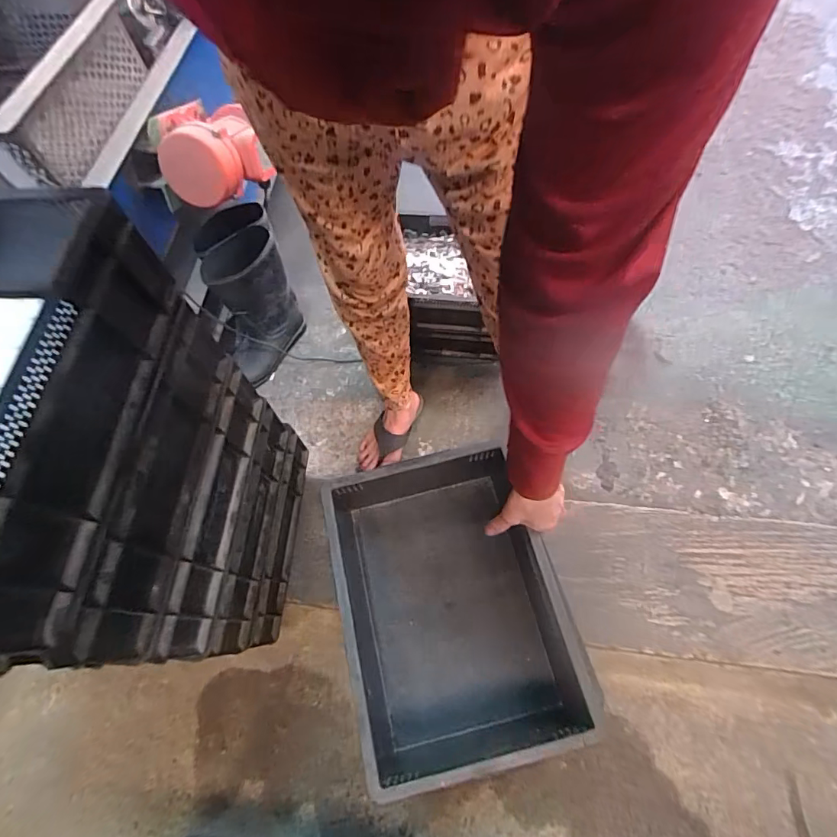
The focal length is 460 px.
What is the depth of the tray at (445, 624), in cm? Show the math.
Edges: (411, 458), (497, 772)
Actual span ≈ 40.6 cm
Apparent span = sqrt((497 - 411)^2 + (772 - 458)^2) = 326 px
Distance = focal length * actual span / apparent span = 460 * 40.6 / 326 = 57.3 cm
